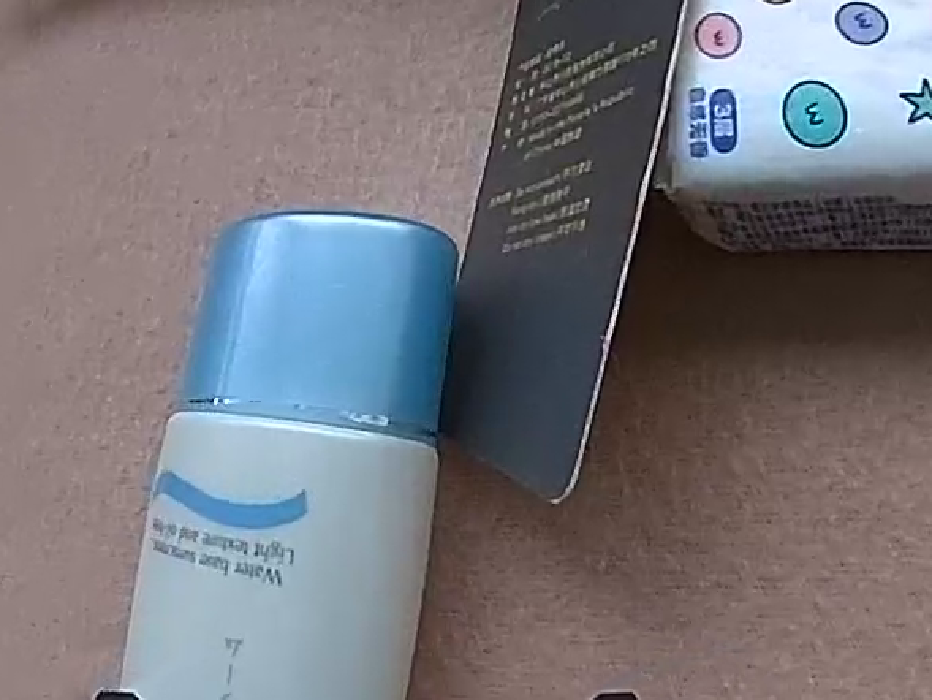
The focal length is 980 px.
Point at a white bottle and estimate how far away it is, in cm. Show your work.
Position in the image: (280, 575)
Opposite edges: (136, 581), (417, 626)
Span in pixels = √((417 - 136)² + (626 - 581)²) = 285 px
Actual span ≈ 3.9 cm
Depth = focal length · actual span / span in pixels = 980 · 3.9 / 285 = 13.4 cm
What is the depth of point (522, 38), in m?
0.138
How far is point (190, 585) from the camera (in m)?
0.127
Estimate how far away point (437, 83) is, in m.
0.154
